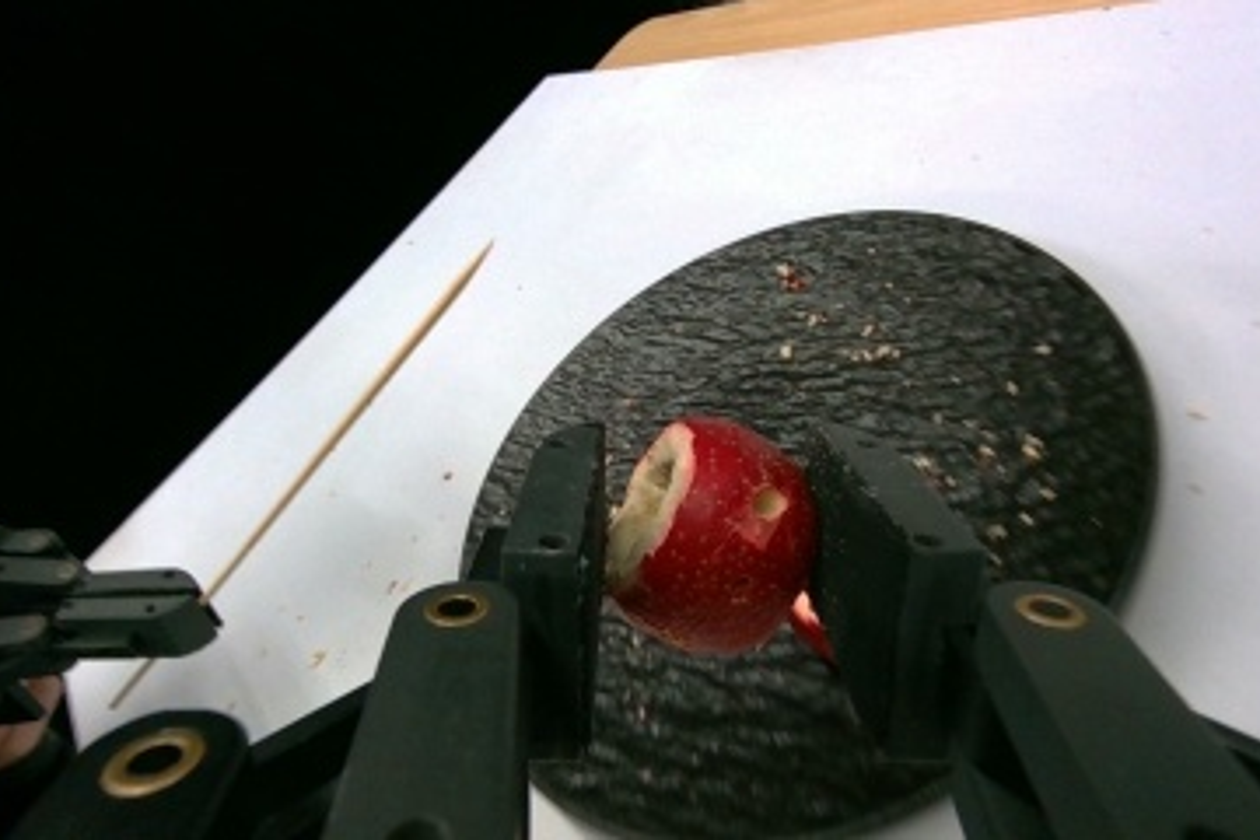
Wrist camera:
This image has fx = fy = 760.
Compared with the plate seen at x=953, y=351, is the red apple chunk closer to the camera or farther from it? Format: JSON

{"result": "closer"}

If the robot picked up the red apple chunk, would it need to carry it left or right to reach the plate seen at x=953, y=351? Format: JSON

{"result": "right"}

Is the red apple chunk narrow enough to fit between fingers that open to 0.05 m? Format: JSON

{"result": true}

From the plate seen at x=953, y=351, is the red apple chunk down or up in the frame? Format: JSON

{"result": "down"}

